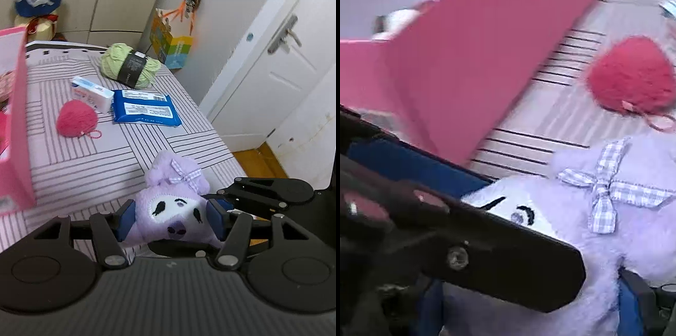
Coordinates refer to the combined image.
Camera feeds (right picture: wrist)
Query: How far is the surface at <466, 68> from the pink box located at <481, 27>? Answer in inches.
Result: 1.2
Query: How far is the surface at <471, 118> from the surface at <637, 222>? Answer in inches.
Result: 8.0
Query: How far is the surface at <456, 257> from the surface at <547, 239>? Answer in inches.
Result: 0.9
